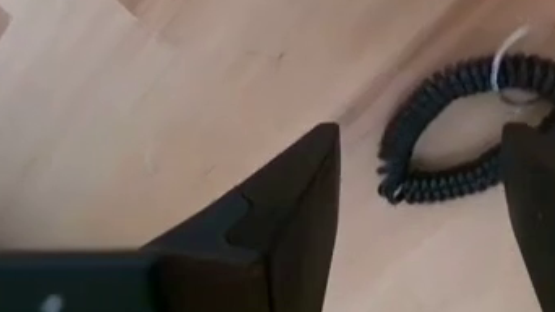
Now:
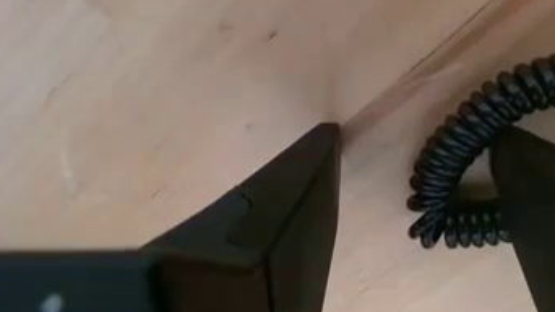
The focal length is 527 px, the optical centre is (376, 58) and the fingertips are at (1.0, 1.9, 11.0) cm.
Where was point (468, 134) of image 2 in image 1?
[413, 119]
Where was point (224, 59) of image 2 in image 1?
[251, 75]
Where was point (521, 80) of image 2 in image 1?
[447, 77]
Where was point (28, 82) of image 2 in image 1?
[123, 94]
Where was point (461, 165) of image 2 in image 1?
[411, 141]
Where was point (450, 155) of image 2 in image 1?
[403, 134]
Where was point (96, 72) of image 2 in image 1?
[167, 86]
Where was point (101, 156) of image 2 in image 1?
[169, 146]
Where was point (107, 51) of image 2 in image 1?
[175, 71]
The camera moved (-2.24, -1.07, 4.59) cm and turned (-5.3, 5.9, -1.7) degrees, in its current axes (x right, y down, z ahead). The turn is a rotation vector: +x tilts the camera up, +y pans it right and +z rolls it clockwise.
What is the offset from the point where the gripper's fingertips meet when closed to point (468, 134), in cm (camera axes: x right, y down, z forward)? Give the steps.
Match in image 1: (413, 119)
Lens distortion: small
With the camera's turn undone = (413, 119) rotated by (5.3, -5.9, 1.7) degrees = (357, 70)
Shift in x = 357 - 468 = -111 px
Pixels from centre = 357 - 376 = -19 px
Depth = (focal length * move right - pixels from centre * move ahead) / shift = (527 * (-2.24) - (-19) * 4.59) / (-111) = (-1180.48 - (-87.21)) / (-111) = -1093.27 / (-111) = 9.8 cm
Right of the camera = (x - centre x) * depth / focal length = (468 - 376) * 9.8 / 527 = 1.7 cm
Down from the camera = (y - centre y) * depth / focal length = (134 - 58) * 9.8 / 527 = 1.4 cm
Offset = (right, down, depth) - fingertips = (1.7, 1.4, 9.8) - (1.0, 1.9, 11.0) = (0.7, -0.5, -1.2) cm
If I closed now, would that point be between the fingertips? yes
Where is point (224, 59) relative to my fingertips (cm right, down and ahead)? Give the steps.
Match in image 1: (251, 75)
Lens distortion: small
With the camera's turn undone = (251, 75) rotated by (5.3, -5.9, 1.7) degrees = (192, 21)
Shift in y = 21 - 59 = -38 px
Pixels from centre = 21 - 58 = -37 px
Depth = (focal length * move down - pixels from centre * move ahead) / shift = (527 * (-1.07) - (-37) * 4.59) / (-38) = (-563.89 - (-169.83)) / (-38) = -394.06 / (-38) = 10.4 cm
Right of the camera = (x - centre x) * depth / focal length = (224 - 376) * 10.4 / 527 = -3.0 cm
Down from the camera = (y - centre y) * depth / focal length = (59 - 58) * 10.4 / 527 = 0.0 cm
Offset = (right, down, depth) - fingertips = (-3.0, 0.0, 10.4) - (1.0, 1.9, 11.0) = (-4.0, -1.9, -0.6) cm
If I closed now, would that point be between the fingertips? no
